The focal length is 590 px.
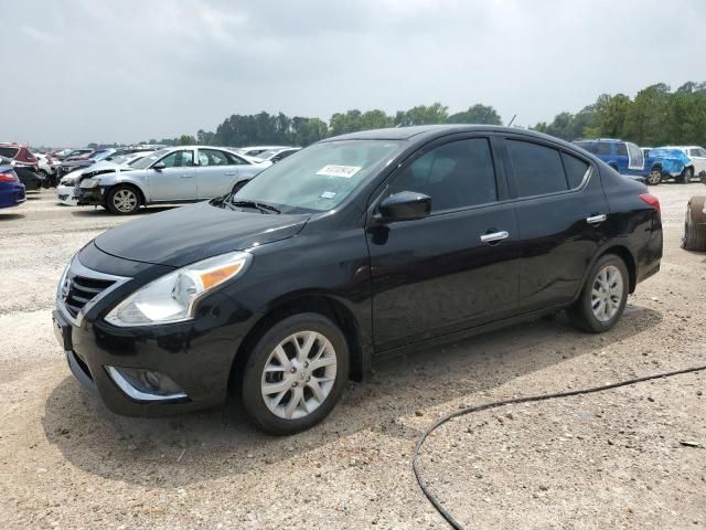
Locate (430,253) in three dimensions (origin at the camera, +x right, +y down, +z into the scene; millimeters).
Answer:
(472, -70, 3598)

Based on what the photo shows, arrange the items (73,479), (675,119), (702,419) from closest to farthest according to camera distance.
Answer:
(73,479) < (702,419) < (675,119)

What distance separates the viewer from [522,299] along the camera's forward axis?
4172mm

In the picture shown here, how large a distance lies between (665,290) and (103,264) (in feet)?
18.2

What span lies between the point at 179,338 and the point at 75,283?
82 cm

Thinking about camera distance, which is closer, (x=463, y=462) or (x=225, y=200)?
(x=463, y=462)

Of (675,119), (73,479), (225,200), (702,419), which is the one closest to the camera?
(73,479)

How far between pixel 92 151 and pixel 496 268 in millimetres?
34082

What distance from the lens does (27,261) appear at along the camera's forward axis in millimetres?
7605

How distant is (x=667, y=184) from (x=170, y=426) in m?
25.6

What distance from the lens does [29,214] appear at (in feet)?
45.2

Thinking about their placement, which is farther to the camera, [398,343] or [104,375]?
[398,343]

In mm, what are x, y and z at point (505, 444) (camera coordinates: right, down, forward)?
(808, 949, 3135)

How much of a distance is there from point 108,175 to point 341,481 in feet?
40.7

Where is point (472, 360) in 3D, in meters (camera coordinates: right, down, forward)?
(0.87, 0.69, 4.31)

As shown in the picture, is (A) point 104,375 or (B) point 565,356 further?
(B) point 565,356

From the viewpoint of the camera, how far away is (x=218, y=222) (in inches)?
137

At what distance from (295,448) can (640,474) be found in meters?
1.71

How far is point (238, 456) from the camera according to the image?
9.93ft

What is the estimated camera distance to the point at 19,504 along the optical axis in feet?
8.61

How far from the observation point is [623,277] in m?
4.88

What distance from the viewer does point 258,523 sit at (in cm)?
249

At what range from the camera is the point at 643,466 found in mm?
2920
